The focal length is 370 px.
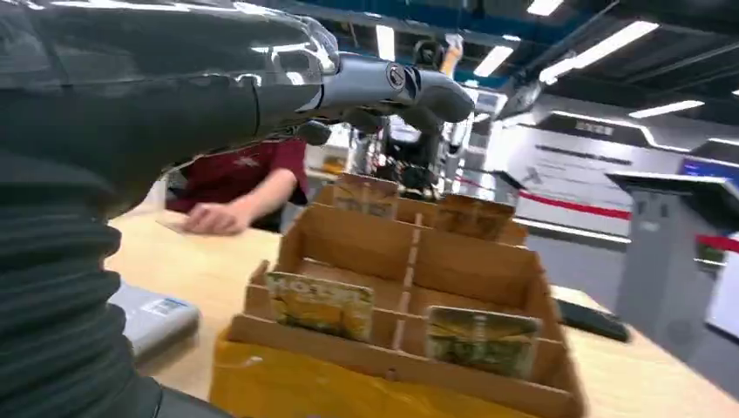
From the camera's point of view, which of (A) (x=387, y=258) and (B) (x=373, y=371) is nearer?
(B) (x=373, y=371)

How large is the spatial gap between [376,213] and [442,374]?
149 millimetres

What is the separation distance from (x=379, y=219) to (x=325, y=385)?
142 millimetres

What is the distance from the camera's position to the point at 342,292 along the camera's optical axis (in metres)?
0.181

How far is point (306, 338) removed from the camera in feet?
0.672

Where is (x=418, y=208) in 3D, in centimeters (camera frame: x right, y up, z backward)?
(3.8, 0.2, -33.2)

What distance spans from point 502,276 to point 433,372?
13.1cm

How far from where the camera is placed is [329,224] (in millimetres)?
318

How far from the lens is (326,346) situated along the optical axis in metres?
0.204

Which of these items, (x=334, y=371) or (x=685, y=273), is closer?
(x=334, y=371)

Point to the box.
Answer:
[402,296]

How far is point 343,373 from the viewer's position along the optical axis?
20.3 cm

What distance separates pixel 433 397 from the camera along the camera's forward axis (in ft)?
0.647

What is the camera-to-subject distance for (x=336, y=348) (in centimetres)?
20.3

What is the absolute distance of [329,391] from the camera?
0.204 metres

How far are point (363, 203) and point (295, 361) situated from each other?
0.144 m

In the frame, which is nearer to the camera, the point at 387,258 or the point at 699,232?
the point at 387,258

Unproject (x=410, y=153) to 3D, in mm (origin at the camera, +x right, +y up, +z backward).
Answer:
(196, 317, -2068)
